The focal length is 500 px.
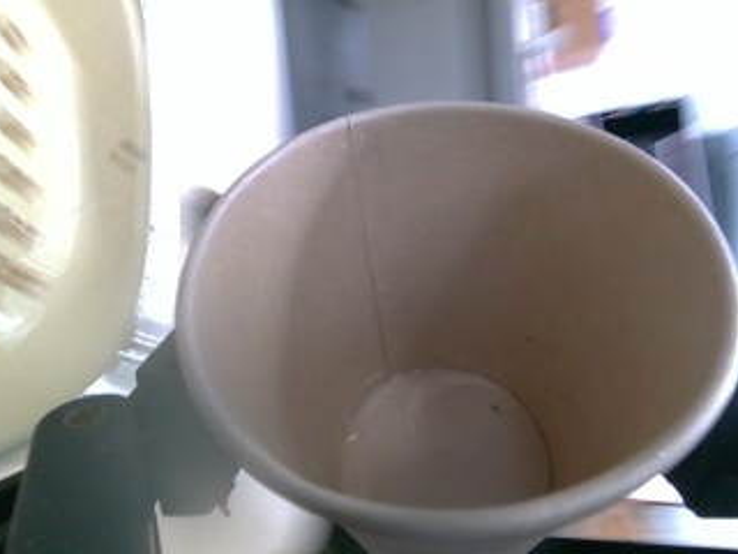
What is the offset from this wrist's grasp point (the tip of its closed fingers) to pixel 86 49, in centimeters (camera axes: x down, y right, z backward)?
(-6.9, -9.0, -2.7)

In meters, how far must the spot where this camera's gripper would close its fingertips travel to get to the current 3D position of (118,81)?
0.105

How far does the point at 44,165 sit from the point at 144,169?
2.5 cm

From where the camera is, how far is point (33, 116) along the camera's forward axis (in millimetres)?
135

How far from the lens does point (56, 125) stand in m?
0.139

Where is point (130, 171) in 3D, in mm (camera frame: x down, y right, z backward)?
(-29, -66, -140)

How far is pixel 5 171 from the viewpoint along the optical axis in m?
0.128

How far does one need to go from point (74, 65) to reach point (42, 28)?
11mm

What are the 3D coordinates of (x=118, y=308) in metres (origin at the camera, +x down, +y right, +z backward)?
(0.008, -0.065, -0.133)

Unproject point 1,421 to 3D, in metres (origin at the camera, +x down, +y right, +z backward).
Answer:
(0.031, -0.079, -0.110)

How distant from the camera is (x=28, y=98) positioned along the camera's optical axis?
13.4 centimetres

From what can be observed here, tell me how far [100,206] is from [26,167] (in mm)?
19

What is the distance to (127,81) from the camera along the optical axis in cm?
14.0

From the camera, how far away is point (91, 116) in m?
0.141

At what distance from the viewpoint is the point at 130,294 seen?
0.135 metres

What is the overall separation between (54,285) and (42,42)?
2.57 inches

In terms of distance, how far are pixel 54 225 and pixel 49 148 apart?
2.1 centimetres

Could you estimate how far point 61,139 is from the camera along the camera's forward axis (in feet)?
0.457

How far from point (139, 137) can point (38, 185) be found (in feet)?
0.093

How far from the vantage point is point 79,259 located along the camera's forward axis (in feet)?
0.449
